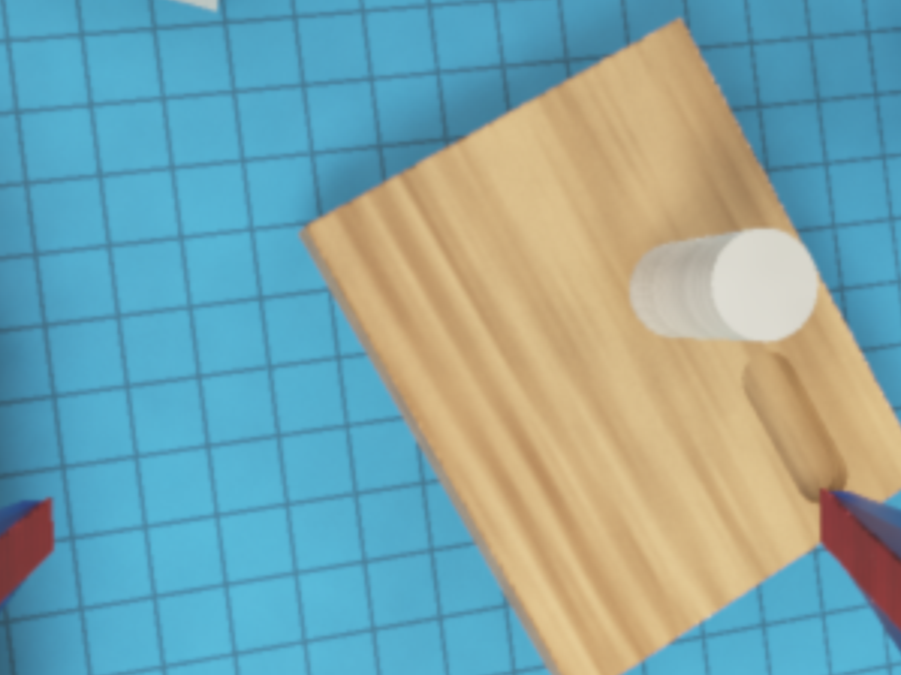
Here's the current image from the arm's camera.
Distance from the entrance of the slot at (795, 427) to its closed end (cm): 0.6 centimeters
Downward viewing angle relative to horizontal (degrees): 80°
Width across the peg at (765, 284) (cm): 1.9 centimeters
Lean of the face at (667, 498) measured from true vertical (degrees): 90°
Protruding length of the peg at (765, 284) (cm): 4.3 centimeters
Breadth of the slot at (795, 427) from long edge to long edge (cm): 1.2 centimeters
